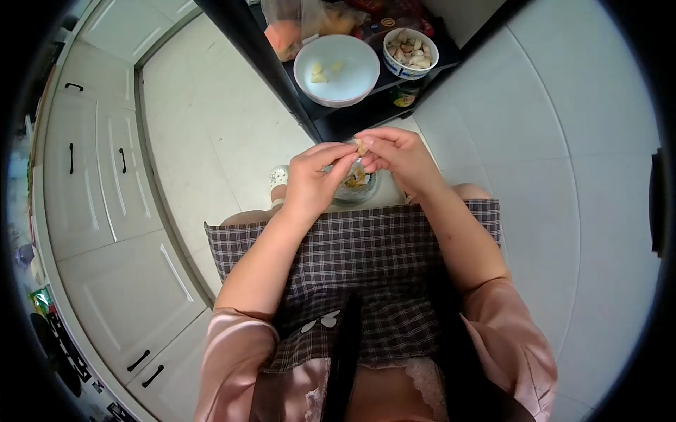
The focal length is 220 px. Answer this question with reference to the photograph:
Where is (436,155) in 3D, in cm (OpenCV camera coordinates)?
(38.5, -18.7, 76.9)

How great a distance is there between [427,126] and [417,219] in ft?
1.585

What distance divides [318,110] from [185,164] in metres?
0.847

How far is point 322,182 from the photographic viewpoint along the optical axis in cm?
27.7

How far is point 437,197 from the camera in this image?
0.860 feet

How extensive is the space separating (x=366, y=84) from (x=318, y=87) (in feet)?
0.271

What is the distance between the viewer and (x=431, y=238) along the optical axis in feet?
1.228

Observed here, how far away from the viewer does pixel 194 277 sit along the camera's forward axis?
81.9cm

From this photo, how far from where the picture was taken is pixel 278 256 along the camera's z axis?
288 mm

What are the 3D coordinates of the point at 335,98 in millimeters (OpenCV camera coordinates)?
(-2, -171, 325)

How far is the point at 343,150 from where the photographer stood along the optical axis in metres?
0.281

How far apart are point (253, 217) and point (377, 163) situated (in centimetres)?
27.1

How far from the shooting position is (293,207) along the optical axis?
27.9 cm

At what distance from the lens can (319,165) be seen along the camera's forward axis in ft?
0.874

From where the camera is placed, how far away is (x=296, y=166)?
0.869 ft

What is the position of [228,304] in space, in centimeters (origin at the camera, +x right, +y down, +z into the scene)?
(-17.0, 15.8, 27.9)

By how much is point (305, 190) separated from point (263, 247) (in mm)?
103
